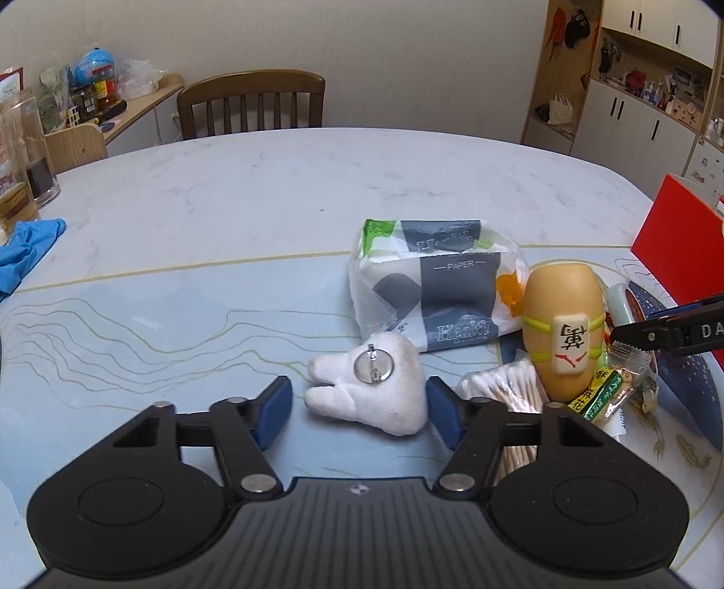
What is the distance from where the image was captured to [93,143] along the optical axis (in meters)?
0.387

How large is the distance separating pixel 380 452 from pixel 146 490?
114 millimetres

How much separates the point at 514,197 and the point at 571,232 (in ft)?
0.253

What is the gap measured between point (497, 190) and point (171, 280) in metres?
0.339

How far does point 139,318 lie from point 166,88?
94.3cm

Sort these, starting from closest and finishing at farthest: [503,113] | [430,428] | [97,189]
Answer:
[430,428] < [97,189] < [503,113]

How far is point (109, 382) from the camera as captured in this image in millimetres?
155

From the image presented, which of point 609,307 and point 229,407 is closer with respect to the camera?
point 229,407

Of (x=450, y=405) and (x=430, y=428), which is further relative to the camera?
(x=430, y=428)

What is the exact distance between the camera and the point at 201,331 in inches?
7.39

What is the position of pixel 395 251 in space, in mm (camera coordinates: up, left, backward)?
(27, -19, -176)

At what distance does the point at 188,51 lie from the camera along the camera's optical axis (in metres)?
0.723

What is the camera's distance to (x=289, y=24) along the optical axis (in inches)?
29.44

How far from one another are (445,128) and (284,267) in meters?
1.138

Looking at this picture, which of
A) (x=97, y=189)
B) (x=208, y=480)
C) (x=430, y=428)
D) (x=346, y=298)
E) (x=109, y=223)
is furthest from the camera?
(x=97, y=189)

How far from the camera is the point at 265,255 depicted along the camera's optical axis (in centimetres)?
24.0

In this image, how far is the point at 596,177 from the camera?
0.458 metres

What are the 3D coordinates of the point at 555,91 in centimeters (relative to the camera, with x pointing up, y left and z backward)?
(178.7, -167.4, -210.2)

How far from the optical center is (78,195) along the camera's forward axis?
0.315 metres

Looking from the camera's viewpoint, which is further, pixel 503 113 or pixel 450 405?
pixel 503 113

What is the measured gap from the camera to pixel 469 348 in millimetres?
191

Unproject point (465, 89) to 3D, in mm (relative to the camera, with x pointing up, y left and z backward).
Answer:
(765, -386, -1005)

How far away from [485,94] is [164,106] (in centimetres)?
107.2
